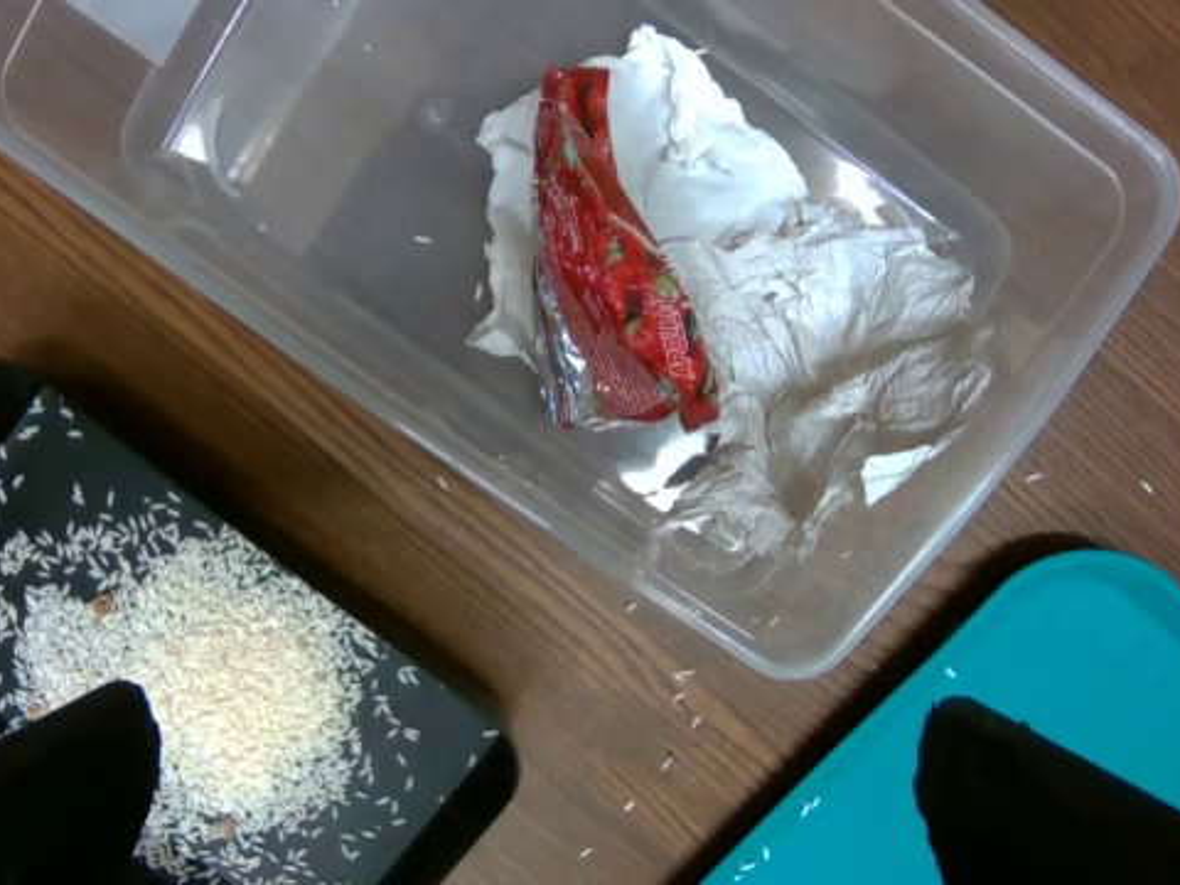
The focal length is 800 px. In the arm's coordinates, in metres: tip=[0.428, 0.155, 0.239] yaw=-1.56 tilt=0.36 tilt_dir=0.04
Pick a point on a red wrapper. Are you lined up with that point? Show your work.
Red wrapper: at (628, 369)
Going straight down, the gripper lands at: (544, 507)
Offset right in the picture: about 0.028 m
Offset up in the picture: about 0.042 m
Picture right, in the arm's axes = (cos(yaw), sin(yaw)) = (cos(-1.56), sin(-1.56)) = (0.011, -1.000)
Picture up, in the arm's axes = (-sin(yaw), cos(yaw)) = (1.000, 0.011)
Move = offset right * picture right + offset up * picture up = 0.028 * (0.011, -1.000) + 0.042 * (1.000, 0.011) = (0.042, -0.028) m
Goal = tip + move = (0.428, 0.155) + (0.042, -0.028) = (0.470, 0.127) m
Length of the move = sqrt(0.042^2 + (-0.028)^2) = 0.050 m
Lined up (within 0.02 m)? 0.050 >= 0.02, so no
